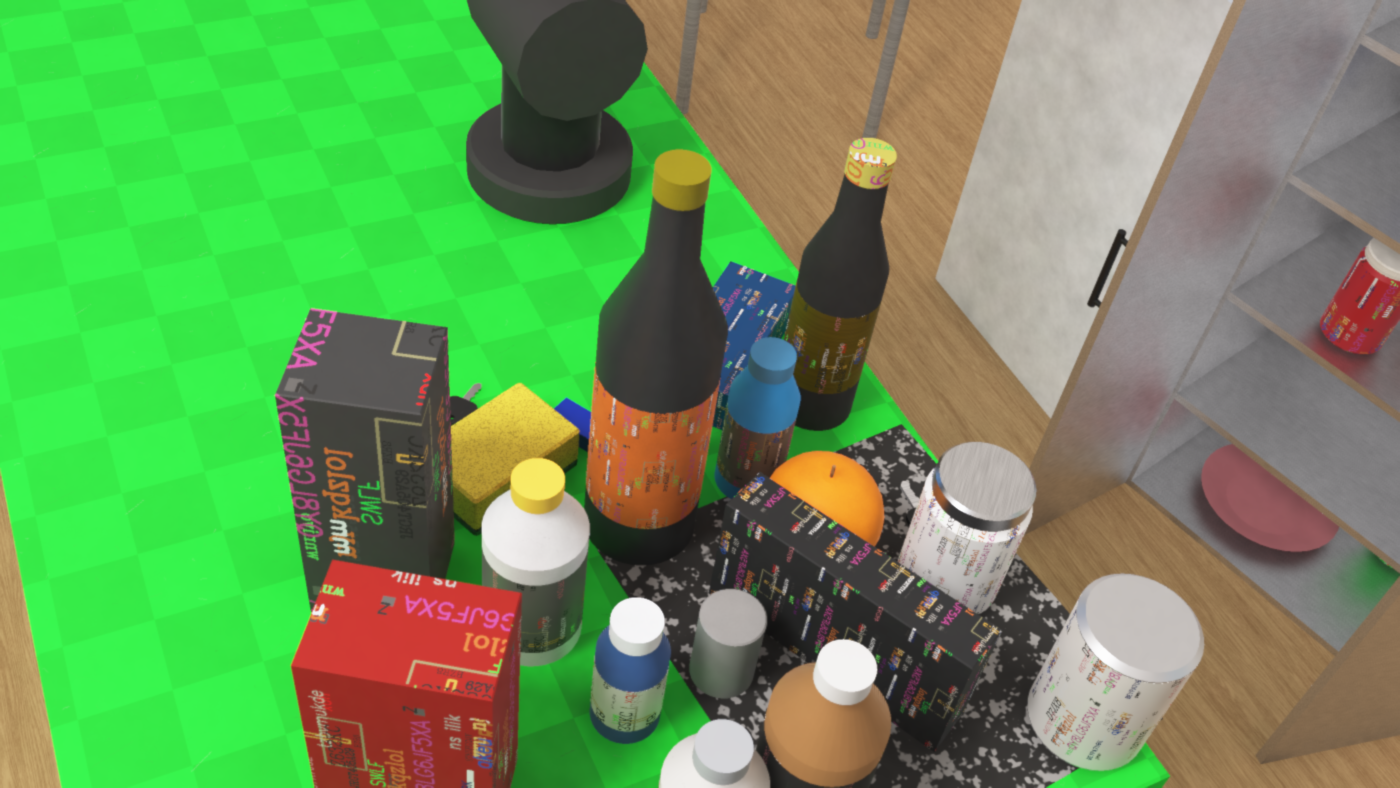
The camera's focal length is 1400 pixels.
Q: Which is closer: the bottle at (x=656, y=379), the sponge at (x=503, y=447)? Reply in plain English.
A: The bottle is in front.
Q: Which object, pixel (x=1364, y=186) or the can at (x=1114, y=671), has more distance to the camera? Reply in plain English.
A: My answer is pixel (x=1364, y=186).
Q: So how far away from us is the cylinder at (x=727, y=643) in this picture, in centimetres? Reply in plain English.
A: 81.9 centimeters or so.
